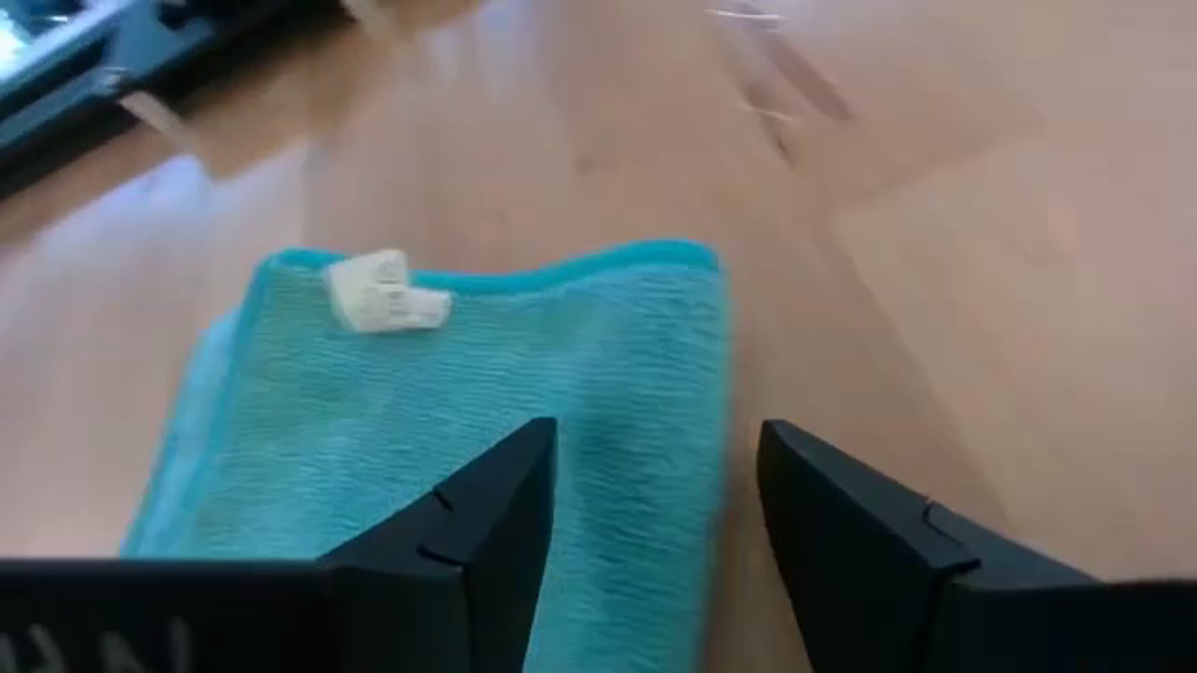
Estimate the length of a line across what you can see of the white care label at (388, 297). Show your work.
Physical span ≈ 2.0 cm
Edges: (386, 251), (391, 330)
Span in pixels = √((391 − 386)² + (330 − 251)²) = 79 px
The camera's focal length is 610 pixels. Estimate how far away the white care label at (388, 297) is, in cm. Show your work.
Depth = focal length × physical span / span in pixels = 610 × 2.0 / 79 = 15.4 cm
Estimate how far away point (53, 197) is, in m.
0.282
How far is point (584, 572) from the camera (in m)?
0.109
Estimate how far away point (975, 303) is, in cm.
10.7
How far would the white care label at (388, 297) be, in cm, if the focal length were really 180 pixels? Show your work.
Depth = focal length × physical span / span in pixels = 180 × 2.0 / 79 = 4.6 cm
